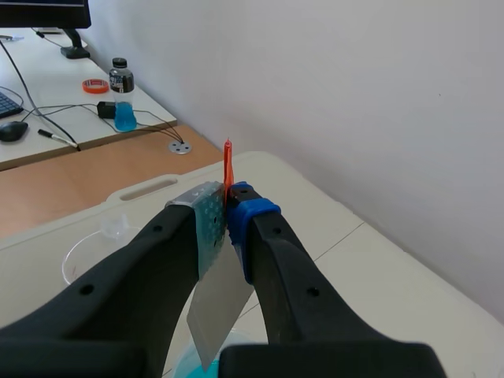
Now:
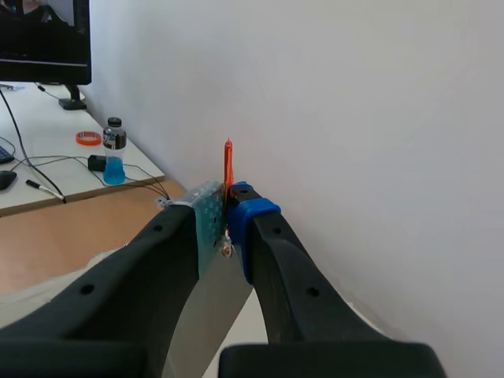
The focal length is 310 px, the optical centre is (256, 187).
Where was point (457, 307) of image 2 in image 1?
[490, 231]
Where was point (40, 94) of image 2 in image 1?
[40, 41]
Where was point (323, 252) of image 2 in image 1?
[345, 185]
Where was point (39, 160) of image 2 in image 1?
[48, 109]
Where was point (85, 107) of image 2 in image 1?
[88, 55]
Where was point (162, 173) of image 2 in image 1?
[174, 118]
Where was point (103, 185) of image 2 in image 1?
[115, 132]
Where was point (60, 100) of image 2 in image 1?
[62, 48]
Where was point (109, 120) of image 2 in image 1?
[114, 60]
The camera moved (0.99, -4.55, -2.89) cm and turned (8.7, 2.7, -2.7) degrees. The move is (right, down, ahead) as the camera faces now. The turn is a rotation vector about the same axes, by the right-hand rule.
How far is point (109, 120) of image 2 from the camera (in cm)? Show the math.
Same point in image 1: (114, 60)
Lens distortion: small
Corrected for the turn = (114, 60) rotated by (-8.7, -2.7, 2.7) degrees = (109, 103)
Disparity in y = 103 − 120 = -17 px
Pixels from centre = 103 − 187 = -84 px
Depth = (focal length × move down − pixels from centre × move ahead) ÷ disparity = (310 × (-4.55) − (-84) × (-2.89)) ÷ (-17) = (-1410.5 − 242.76) ÷ (-17) = -1653.26 ÷ (-17) = 97.3 cm
